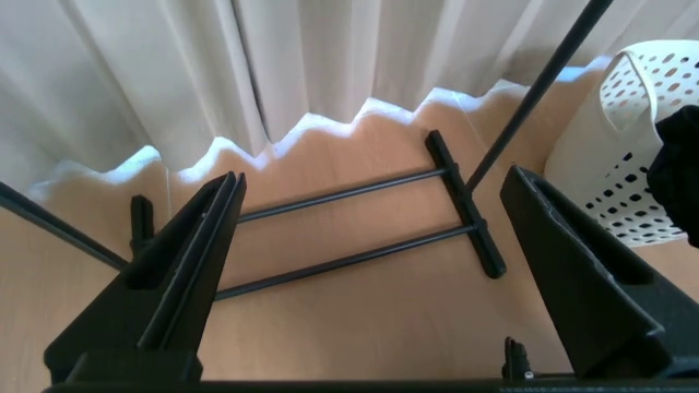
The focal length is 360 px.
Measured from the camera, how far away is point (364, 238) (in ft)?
2.863

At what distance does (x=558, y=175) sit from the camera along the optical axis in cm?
88.6

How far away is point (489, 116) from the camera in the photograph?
3.537 ft

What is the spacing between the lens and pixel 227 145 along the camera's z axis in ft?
3.198

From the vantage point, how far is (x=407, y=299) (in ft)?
2.639

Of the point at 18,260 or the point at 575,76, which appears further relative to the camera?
the point at 575,76

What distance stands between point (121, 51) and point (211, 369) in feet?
2.040

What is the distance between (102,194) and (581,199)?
3.818 ft

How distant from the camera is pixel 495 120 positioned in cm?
107.1

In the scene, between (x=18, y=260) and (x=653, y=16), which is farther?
(x=653, y=16)

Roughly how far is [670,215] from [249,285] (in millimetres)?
795

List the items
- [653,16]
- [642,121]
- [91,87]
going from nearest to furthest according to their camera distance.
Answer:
[642,121] < [91,87] < [653,16]

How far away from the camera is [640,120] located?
23.98 inches

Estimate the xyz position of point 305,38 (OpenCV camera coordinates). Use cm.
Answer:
(-8.5, -33.2, 77.1)

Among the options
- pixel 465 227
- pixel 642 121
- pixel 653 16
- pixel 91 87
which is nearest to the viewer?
pixel 642 121

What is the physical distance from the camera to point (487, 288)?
2.694 feet

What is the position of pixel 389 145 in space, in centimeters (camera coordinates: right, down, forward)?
(12.4, -13.5, 101.2)

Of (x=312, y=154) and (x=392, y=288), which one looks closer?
(x=392, y=288)

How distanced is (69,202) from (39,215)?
18.35 inches

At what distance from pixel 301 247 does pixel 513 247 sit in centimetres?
51.2

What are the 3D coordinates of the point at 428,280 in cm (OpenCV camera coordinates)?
(19.2, 19.9, 82.7)

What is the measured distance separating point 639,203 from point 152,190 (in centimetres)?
109.8

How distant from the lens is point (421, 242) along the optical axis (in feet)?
2.807
